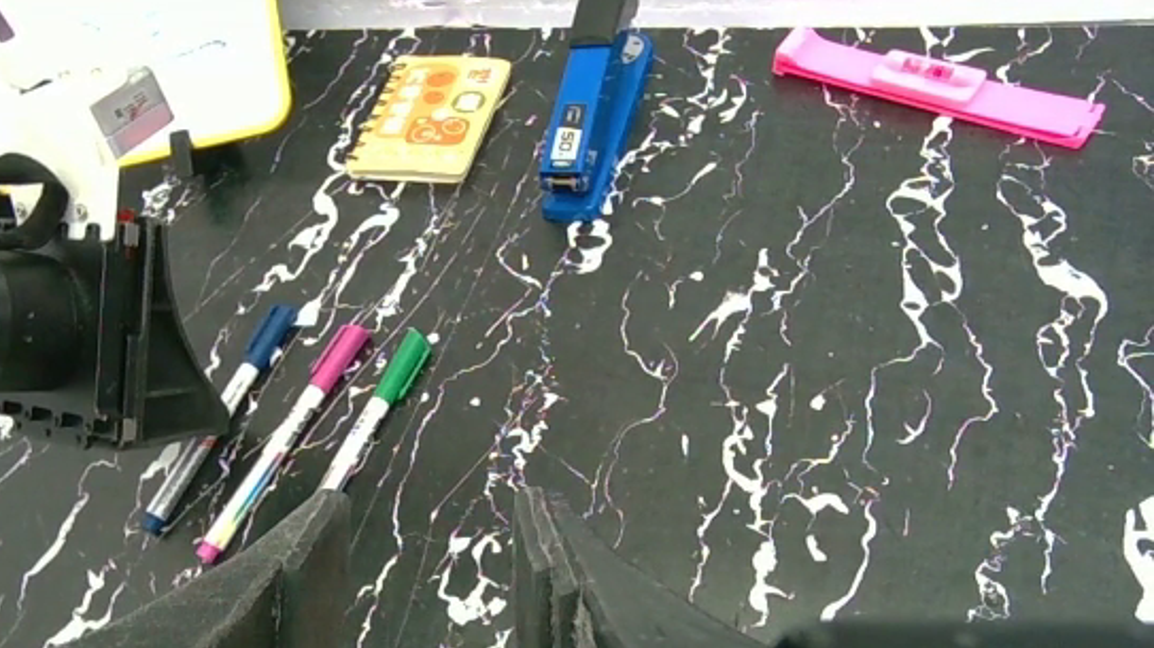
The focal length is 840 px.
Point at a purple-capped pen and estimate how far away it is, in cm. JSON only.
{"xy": [343, 347], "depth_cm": 43.3}
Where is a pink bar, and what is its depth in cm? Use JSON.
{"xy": [921, 81], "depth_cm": 42.4}
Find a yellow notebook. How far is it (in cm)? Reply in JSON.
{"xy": [423, 130], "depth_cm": 50.9}
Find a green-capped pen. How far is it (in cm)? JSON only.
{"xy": [411, 357], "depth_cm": 41.8}
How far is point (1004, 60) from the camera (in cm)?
43.3
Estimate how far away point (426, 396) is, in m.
0.415
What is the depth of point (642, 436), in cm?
37.2
